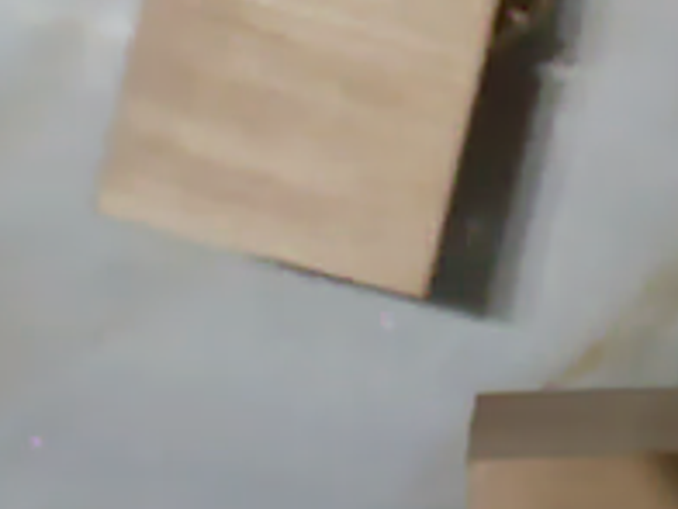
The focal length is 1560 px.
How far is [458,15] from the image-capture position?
0.269m

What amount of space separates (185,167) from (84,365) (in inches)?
5.26

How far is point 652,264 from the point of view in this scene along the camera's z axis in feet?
1.258

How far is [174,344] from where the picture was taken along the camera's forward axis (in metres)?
0.394

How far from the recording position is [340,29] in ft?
0.889

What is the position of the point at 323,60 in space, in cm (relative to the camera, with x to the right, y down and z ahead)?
(-0.3, -3.4, 27.2)

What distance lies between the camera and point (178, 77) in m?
0.274

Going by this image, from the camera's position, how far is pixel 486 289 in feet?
1.269

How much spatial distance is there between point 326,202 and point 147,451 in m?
0.143

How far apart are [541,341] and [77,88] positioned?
0.131 m

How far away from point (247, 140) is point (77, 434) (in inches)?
5.81

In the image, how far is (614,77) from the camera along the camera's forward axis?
38.1cm

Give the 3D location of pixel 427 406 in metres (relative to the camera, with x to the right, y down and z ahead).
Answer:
(0.022, 0.038, 0.390)

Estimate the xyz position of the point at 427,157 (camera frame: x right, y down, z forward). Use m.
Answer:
(0.015, -0.017, 0.272)

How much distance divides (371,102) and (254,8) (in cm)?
2.6

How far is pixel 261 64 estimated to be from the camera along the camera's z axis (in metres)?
0.272

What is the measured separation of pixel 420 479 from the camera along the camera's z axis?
1.281 ft

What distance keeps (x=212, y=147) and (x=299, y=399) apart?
131mm
